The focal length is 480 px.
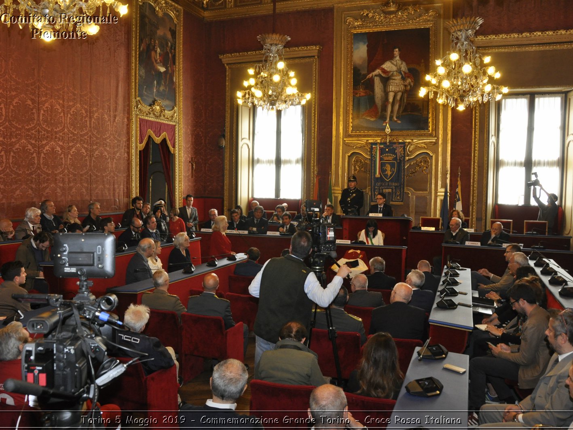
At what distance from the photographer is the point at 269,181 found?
1483 cm

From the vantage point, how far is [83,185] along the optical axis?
1017 centimetres

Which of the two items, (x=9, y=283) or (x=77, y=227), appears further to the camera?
(x=77, y=227)

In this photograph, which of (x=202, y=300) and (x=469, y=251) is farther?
(x=469, y=251)

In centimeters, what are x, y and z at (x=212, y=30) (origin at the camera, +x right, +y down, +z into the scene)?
(-227, -569, 1485)

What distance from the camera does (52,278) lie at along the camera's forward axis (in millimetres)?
6310

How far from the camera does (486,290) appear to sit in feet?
22.1

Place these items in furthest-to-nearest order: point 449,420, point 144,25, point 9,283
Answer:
1. point 144,25
2. point 9,283
3. point 449,420

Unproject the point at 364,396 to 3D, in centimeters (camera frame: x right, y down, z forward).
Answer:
(44, 102, 273)

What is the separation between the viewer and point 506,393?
13.9 ft

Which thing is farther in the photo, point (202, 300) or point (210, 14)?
point (210, 14)

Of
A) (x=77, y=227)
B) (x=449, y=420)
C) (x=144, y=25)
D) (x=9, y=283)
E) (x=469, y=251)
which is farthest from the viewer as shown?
(x=144, y=25)

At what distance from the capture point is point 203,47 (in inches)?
583

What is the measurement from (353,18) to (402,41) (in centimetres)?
153

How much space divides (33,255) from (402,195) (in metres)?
9.28

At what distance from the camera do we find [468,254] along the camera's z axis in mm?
8911

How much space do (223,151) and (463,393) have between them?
1263 centimetres

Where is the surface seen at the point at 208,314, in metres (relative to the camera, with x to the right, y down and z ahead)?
(-0.77, 0.98, 4.71)

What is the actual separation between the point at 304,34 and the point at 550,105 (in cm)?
702

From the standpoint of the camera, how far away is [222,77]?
14.8 m

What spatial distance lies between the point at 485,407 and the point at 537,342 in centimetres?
86

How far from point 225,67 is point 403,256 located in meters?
8.79

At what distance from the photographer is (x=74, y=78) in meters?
9.86
